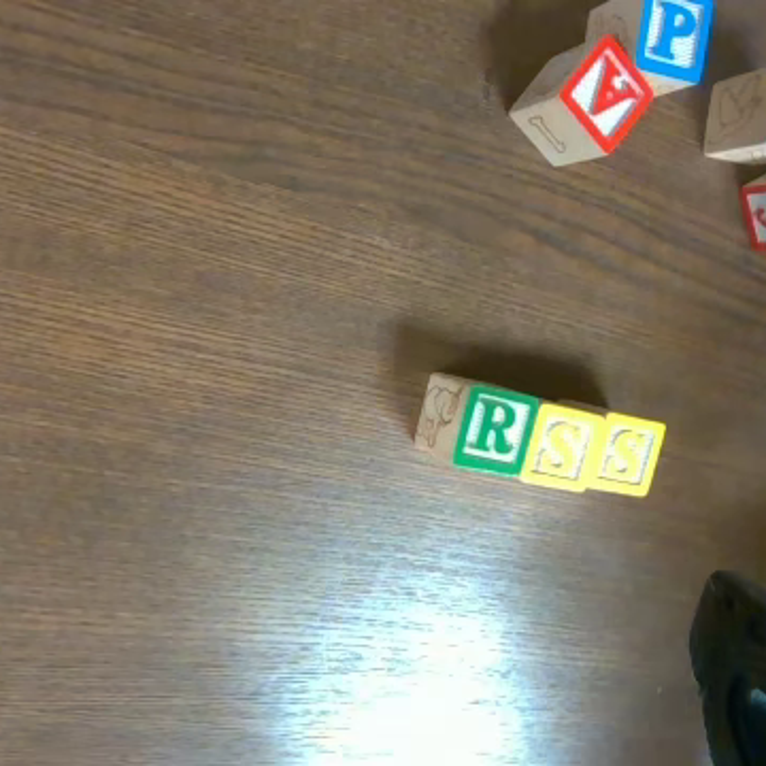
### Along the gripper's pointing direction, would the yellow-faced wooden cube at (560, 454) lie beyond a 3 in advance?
Yes

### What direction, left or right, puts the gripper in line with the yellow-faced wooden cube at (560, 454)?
Right

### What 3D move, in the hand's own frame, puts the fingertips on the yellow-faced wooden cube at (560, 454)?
Right by 3.7 in, down by 2.6 in and forward by 5.9 in

